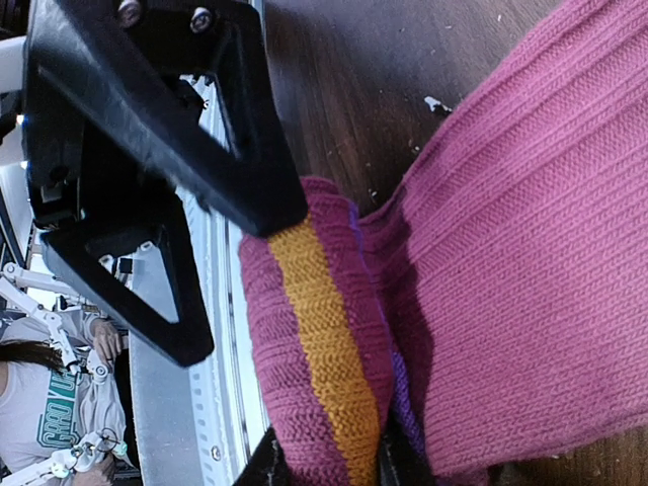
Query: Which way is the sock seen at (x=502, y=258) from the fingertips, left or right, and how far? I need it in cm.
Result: right 3.4
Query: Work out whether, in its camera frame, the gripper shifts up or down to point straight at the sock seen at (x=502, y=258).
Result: up
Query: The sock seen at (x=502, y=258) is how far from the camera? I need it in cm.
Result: 6.4
